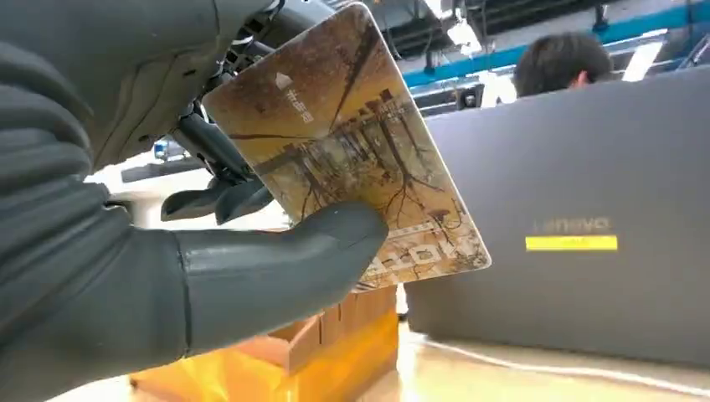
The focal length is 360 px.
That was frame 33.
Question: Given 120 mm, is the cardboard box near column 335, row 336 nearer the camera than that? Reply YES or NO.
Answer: NO.

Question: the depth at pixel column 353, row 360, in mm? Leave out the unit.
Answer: 304

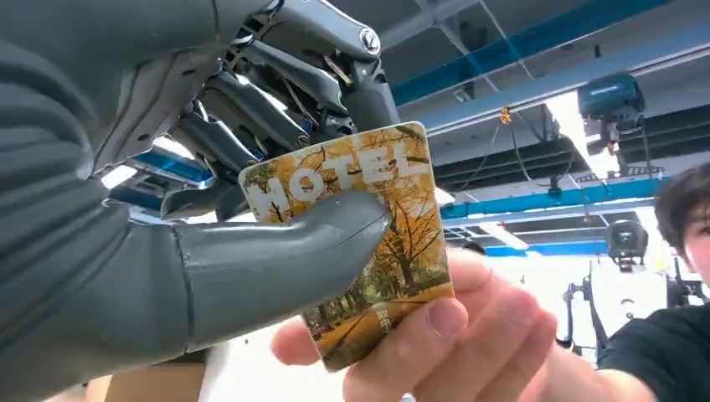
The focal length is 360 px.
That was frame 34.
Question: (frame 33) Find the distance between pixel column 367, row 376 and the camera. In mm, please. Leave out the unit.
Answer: 319

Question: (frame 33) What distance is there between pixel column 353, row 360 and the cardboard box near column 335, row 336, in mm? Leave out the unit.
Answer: 38

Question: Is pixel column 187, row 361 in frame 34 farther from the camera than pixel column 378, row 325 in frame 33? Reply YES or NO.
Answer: YES.

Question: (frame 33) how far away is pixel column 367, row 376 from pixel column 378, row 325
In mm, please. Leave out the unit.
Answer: 45

